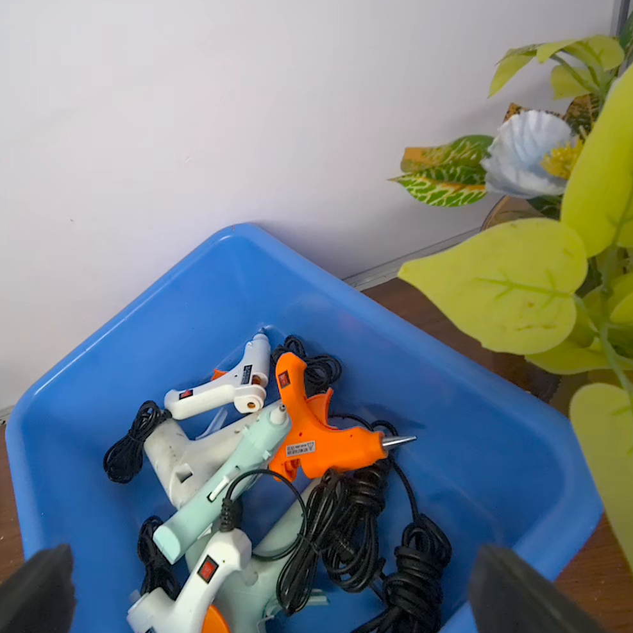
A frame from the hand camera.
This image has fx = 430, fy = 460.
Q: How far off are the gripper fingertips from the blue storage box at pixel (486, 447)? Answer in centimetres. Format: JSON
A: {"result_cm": 23.0}
